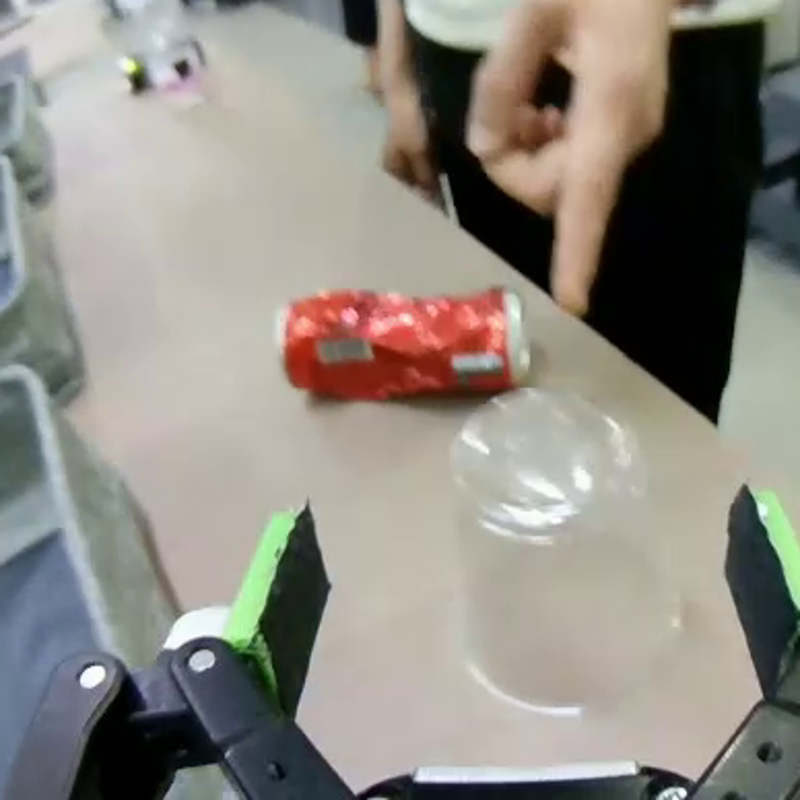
- Camera-to-crushed red can range in cm? Reply in plain English.
- That's 37.9 centimeters.
- What is the maximum extent of the crushed red can in cm? Reply in plain English.
- 12.5 centimeters end to end.
- 11 centimeters of clearance, enough for the crushed red can? Reply YES or NO.
- YES
